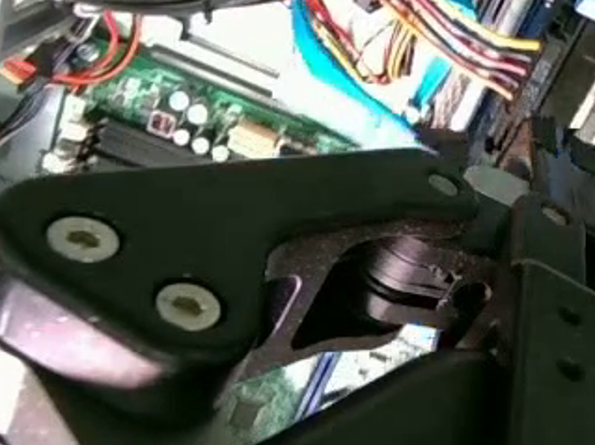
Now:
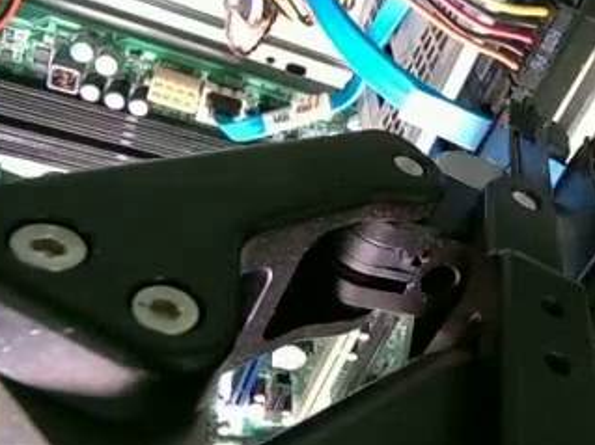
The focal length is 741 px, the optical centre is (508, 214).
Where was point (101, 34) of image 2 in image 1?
[198, 87]
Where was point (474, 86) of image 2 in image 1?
[483, 123]
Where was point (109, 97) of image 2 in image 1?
[196, 142]
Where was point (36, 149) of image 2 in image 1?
hidden
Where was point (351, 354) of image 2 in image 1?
hidden
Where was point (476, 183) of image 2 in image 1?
moved
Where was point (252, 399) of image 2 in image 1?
out of view
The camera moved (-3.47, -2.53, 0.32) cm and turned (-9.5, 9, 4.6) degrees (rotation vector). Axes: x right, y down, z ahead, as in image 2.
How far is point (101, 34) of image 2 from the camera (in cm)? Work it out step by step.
Same point in image 1: (198, 87)
Lens distortion: small
With the camera's turn undone = (198, 87) rotated by (9.5, -9, -4.6) degrees = (16, -28)
Shift in x = 16 - 101 = -85 px
Pixels from centre = 16 - 508 = -492 px
Depth = (focal length * move right - pixels from centre * move ahead) / shift = (741 * (-3.47) - (-492) * 0.32) / (-85) = (-2571.27 - (-157.44)) / (-85) = -2413.83 / (-85) = 28.4 cm
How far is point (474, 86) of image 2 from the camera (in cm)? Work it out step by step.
Same point in image 1: (483, 123)
Lens distortion: small
With the camera's turn undone = (483, 123) rotated by (9.5, -9, -4.6) degrees = (349, -1)
Shift in x = 349 - 474 = -125 px
Pixels from centre = 349 - 508 = -159 px
Depth = (focal length * move right - pixels from centre * move ahead) / shift = (741 * (-3.47) - (-159) * 0.32) / (-125) = (-2571.27 - (-50.88)) / (-125) = -2520.39 / (-125) = 20.2 cm
